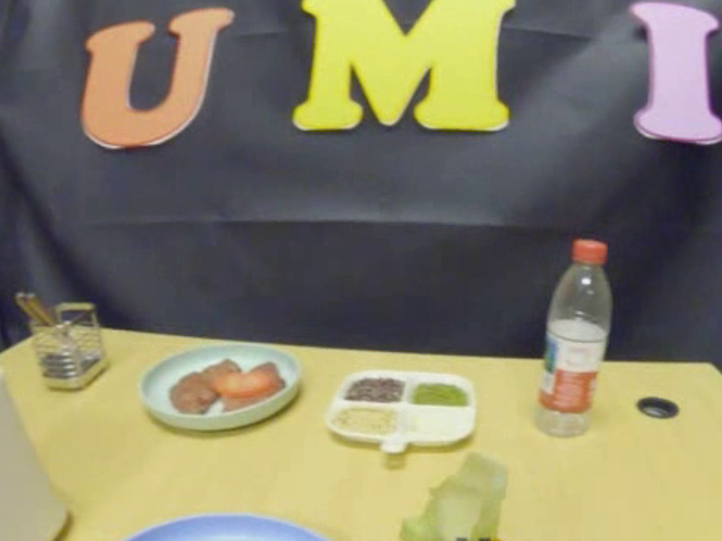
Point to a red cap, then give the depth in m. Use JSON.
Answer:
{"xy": [589, 253], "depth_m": 0.464}

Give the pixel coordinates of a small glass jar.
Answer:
[70,345]

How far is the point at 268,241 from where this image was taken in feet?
2.850

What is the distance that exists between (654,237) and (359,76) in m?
0.597

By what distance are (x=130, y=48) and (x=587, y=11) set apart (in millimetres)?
844

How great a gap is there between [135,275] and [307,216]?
361 millimetres

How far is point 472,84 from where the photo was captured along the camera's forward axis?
78.2cm

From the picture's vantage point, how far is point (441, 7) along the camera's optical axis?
75.9 centimetres

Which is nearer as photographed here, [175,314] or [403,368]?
[403,368]

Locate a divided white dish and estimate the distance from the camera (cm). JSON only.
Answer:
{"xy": [403, 408], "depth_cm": 54.9}

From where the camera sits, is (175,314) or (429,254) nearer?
(429,254)

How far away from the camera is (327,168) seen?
838 millimetres

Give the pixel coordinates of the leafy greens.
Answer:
(456, 506)

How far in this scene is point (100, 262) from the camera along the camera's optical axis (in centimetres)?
91.0

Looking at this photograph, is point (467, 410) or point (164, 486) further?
point (467, 410)

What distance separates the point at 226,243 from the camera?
879 millimetres

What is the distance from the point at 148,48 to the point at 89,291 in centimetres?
53.9

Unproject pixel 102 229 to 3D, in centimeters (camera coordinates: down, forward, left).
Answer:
(-10.2, 89.7, 51.0)

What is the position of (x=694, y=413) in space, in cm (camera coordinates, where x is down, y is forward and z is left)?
(20.6, 52.3, -41.5)

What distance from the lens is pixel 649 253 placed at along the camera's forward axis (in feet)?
2.565

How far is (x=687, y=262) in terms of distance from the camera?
0.772 m
